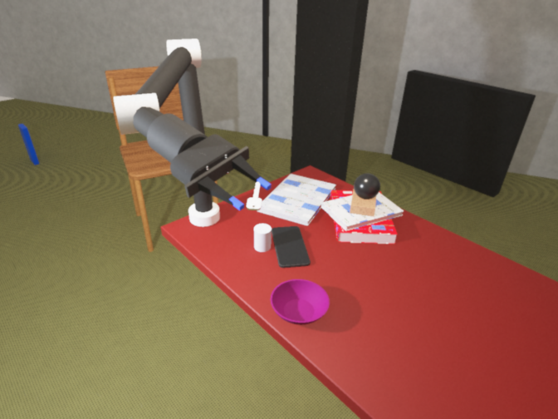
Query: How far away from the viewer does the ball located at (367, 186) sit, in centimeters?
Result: about 96.1 cm
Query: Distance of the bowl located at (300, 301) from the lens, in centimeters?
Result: about 78.6 cm
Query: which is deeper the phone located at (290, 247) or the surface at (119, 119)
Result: the phone located at (290, 247)
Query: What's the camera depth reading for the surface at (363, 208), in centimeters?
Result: about 97.7 cm
